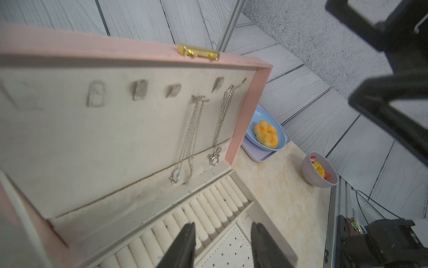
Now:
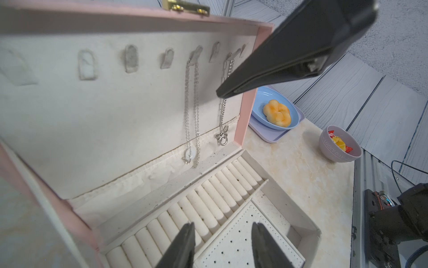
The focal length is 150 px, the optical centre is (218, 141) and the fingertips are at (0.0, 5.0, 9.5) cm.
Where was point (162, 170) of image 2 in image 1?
[152, 189]
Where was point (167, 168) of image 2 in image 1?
[157, 187]
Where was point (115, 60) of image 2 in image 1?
[124, 90]
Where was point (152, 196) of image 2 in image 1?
[138, 213]
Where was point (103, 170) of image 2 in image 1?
[92, 189]
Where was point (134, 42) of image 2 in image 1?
[145, 77]
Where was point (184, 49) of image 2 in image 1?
[191, 83]
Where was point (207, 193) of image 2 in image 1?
[194, 212]
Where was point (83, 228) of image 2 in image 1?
[61, 246]
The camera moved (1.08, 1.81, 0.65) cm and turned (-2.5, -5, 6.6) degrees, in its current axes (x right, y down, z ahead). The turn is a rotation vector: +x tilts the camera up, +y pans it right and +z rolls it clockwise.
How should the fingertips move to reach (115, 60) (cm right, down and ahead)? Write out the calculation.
Match in image 1: (124, 90)
Lens distortion: small
Without the rotation = (124, 90) rotated by (2.5, 5, -6.6) degrees = (135, 95)
Parallax in y = 95 - 60 = 35 px
Pixels from centre = 95 - 141 = -46 px
Depth = (focal length · move down - pixels from centre · move ahead) / parallax = (150 · 1.81 - (-46) · 0.65) / 35 = (271.5 - (-29.9)) / 35 = 301.4 / 35 = 8.6 cm
Right of the camera ≈ -6.0 cm
Down from the camera ≈ -4.4 cm
From the fingertips = (right, down, depth) - fingertips = (-6.0, -4.4, 8.6) - (0.0, 5.0, 9.5) = (-6.0, -9.4, -0.9) cm
Would closing now pinch that exact spot? no
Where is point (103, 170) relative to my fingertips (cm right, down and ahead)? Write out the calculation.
Match in image 1: (92, 189)
Lens distortion: small
Without the rotation = (92, 189) rotated by (2.5, 5, -6.6) degrees = (120, 191)
Parallax in y = 191 - 170 = 21 px
Pixels from centre = 191 - 141 = 50 px
Depth = (focal length · move down - pixels from centre · move ahead) / parallax = (150 · 1.81 - 50 · 0.65) / 21 = (271.5 - 32.5) / 21 = 239 / 21 = 11.4 cm
Right of the camera = (x - centre x) · depth / focal length = (103 - 218) · 11.4 / 150 = -8.7 cm
Down from the camera = (y - centre y) · depth / focal length = (170 - 141) · 11.4 / 150 = 2.2 cm
From the fingertips = (right, down, depth) - fingertips = (-8.7, 2.2, 11.4) - (0.0, 5.0, 9.5) = (-8.7, -2.8, 1.9) cm
Would closing now pinch that exact spot? no
